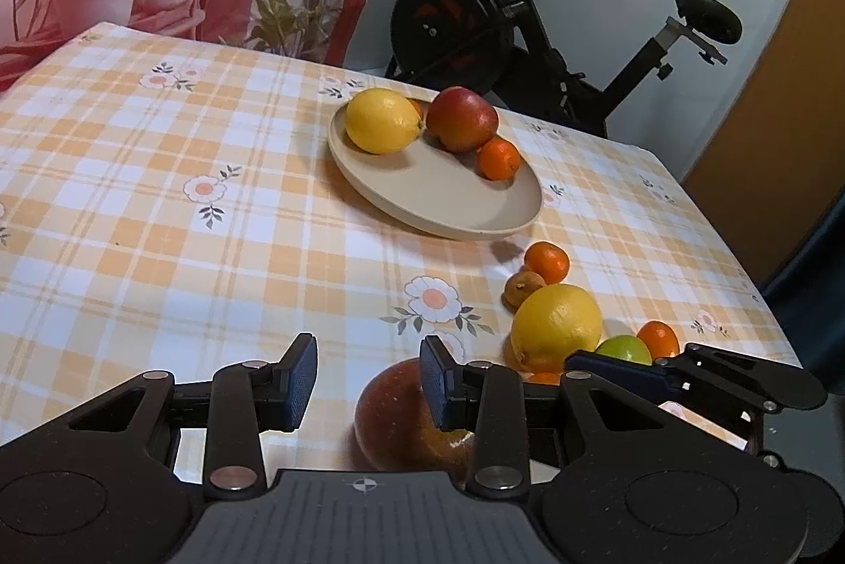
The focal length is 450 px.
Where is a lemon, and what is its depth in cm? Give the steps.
Pixel: (383, 122)
Endpoints: (345, 121), (421, 121)
Apparent size = 421 − 345 = 76 px
Real size ≈ 6.4 cm
Depth = focal length × real size ÷ apparent size = 450 × 6.4 ÷ 76 = 37.9 cm
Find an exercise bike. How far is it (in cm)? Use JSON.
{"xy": [457, 22], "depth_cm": 132.0}
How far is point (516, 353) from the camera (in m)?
0.256
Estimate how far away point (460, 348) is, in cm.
27.1
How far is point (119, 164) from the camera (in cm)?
30.4
